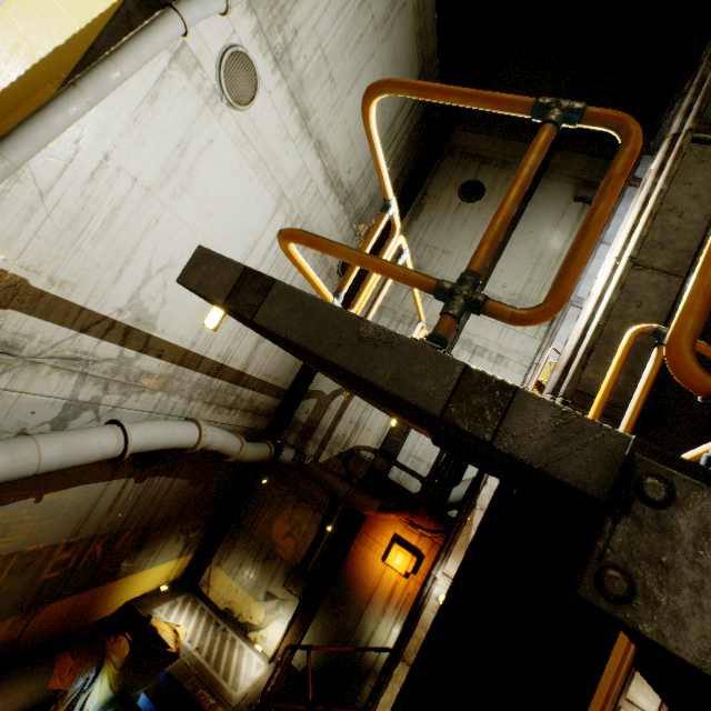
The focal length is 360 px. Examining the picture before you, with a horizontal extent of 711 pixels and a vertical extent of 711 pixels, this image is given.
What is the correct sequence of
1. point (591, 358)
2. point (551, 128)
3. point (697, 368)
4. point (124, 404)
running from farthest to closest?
point (124, 404), point (591, 358), point (551, 128), point (697, 368)

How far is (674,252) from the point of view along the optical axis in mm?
3299

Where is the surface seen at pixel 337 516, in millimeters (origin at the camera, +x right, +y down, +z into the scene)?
(-510, 4463, 9883)

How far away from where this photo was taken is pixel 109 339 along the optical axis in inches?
220

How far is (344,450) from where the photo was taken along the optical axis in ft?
33.9

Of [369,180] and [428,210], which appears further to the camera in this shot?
[428,210]

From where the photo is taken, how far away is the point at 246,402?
31.1ft

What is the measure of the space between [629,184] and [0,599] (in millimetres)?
14101

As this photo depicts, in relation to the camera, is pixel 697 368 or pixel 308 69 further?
pixel 308 69

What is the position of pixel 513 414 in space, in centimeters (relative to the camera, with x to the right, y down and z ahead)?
(53, 20, 120)

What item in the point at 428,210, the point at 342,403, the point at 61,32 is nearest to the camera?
the point at 61,32

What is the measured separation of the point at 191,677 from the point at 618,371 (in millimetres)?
10151

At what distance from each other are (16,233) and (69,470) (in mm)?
3899

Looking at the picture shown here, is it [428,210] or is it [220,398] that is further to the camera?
[428,210]

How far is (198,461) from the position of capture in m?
8.80

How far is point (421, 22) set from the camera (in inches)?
354

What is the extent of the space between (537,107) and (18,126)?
4.64 m

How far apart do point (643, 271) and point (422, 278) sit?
9.89ft

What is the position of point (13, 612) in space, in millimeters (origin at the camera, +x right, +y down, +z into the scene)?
(-5946, 4476, 6188)

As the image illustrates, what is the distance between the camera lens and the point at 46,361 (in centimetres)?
495

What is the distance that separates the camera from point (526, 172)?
1.56 meters

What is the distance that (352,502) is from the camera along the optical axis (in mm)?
9117

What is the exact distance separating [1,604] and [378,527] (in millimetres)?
7451
